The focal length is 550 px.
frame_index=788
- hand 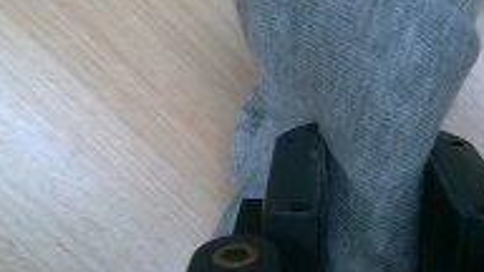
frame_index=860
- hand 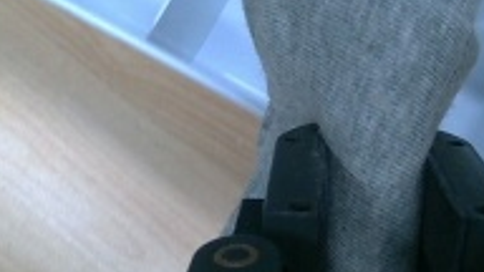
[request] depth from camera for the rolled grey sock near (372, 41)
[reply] 76 millimetres.
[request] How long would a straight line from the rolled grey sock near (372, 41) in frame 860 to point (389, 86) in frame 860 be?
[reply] 7 millimetres.
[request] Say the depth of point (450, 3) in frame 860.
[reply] 74 millimetres.
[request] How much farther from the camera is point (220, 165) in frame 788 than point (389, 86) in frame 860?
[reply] 57 millimetres.
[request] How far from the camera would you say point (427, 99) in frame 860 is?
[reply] 78 millimetres.
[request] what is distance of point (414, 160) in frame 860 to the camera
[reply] 83 millimetres.
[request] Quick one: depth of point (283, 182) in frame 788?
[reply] 78 millimetres.
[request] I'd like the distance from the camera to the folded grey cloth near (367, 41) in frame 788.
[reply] 74 millimetres.
